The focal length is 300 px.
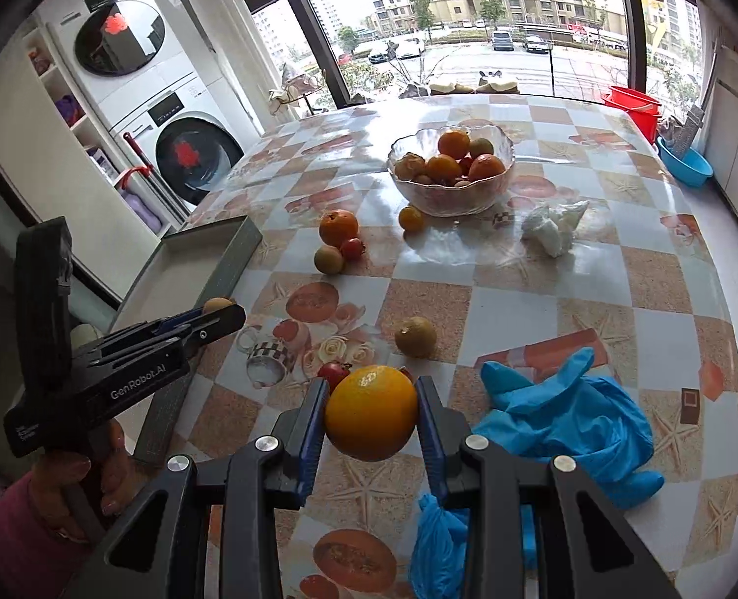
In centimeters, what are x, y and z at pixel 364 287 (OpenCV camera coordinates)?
(-0.4, -0.9, 24.9)

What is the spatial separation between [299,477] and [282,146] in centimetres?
60.4

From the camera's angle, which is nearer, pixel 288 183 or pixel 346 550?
pixel 346 550

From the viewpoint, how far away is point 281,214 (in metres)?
0.36

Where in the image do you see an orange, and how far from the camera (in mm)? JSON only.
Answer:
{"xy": [370, 411], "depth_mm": 97}

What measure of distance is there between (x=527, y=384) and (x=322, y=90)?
1799mm

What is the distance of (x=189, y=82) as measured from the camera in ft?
3.38

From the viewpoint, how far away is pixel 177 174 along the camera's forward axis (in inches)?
41.78

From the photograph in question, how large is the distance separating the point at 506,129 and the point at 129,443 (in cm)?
60.3

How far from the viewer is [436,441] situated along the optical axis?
79mm

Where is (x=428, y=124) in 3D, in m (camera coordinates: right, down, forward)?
(0.090, -0.266, 0.399)

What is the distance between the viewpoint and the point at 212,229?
0.36m

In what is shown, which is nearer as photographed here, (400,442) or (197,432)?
(400,442)

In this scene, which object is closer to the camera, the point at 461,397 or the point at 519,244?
the point at 461,397

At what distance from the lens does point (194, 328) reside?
0.527 feet

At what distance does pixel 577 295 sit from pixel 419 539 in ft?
0.62

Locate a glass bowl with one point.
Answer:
(451, 201)

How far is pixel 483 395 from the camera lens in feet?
0.56

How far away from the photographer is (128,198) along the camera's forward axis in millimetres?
1023
